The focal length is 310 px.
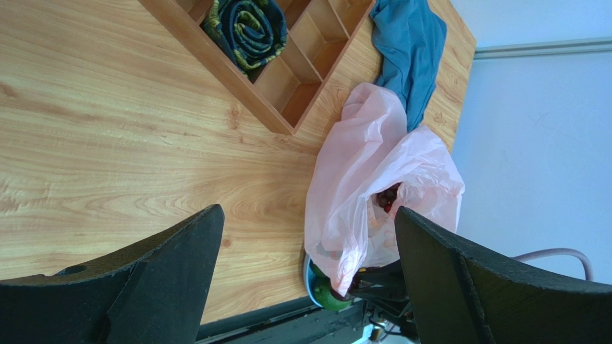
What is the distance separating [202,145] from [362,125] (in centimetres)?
23.3

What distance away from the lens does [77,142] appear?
0.931 feet

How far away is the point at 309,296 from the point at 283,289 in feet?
0.260

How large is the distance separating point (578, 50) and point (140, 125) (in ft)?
3.535

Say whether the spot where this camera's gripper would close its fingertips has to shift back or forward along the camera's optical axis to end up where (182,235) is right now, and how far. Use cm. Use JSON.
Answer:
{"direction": "back", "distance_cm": 4.7}

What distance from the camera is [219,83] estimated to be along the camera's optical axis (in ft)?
1.223

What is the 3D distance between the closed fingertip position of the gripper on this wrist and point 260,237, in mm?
335

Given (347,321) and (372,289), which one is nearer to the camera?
(372,289)

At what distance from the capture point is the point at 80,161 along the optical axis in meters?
0.288

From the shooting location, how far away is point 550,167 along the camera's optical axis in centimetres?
83.9

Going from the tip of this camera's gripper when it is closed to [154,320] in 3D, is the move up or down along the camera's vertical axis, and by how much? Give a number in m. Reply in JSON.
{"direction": "down", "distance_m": 0.021}

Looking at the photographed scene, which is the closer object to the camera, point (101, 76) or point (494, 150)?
point (101, 76)

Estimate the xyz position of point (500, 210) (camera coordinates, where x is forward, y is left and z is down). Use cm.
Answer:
(89.8, -55.6, 10.4)

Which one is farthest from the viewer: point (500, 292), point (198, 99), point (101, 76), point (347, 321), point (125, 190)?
point (347, 321)

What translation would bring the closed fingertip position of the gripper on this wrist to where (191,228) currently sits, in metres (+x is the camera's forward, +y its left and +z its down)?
(-0.039, 0.041, 0.000)

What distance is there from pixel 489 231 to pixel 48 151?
1011 mm

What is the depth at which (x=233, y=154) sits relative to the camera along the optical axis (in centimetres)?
40.5

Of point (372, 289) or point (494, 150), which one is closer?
point (372, 289)

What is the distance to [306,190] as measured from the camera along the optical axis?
520 millimetres

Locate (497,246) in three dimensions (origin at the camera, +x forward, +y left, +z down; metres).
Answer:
(0.895, -0.543, 0.207)

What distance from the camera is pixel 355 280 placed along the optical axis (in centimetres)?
47.4

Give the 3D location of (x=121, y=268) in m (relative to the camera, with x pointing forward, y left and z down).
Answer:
(0.073, 0.045, 0.022)

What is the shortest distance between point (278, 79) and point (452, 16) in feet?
2.005

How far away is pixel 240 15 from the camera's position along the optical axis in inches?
12.65

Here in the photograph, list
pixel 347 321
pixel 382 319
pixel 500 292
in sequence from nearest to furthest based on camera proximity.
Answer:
pixel 500 292 → pixel 347 321 → pixel 382 319

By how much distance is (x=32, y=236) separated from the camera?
0.273 metres

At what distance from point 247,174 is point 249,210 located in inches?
2.14
